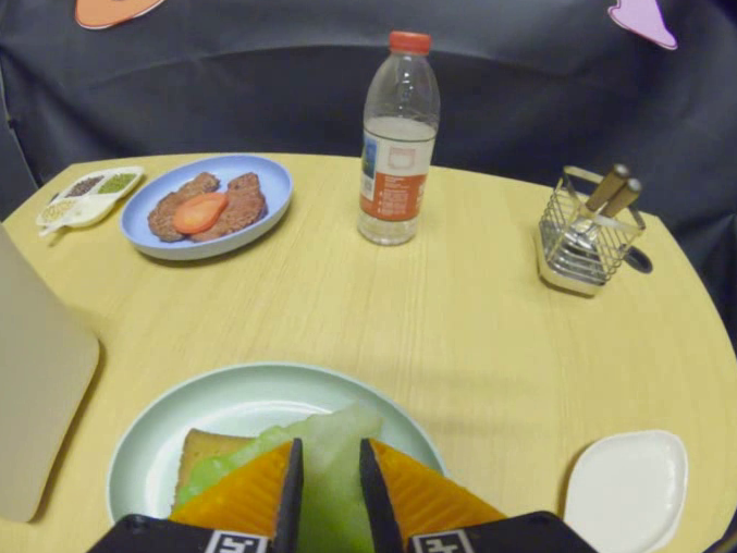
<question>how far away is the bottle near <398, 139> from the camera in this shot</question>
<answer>26.7 cm from the camera.</answer>
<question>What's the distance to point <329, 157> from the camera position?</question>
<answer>52.1 cm from the camera.</answer>
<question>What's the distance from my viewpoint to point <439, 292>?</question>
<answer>Estimated at 31.5 cm.</answer>
